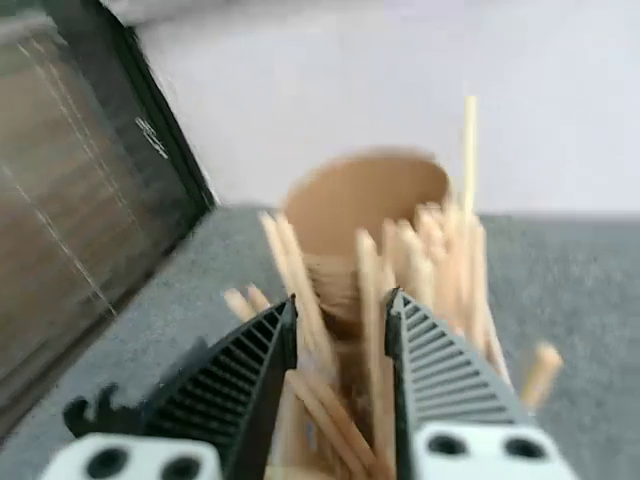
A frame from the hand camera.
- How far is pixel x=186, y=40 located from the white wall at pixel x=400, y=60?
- ~0.24m
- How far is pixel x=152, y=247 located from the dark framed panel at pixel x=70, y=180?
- ~0.12m
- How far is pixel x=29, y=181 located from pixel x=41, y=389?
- ~0.20m
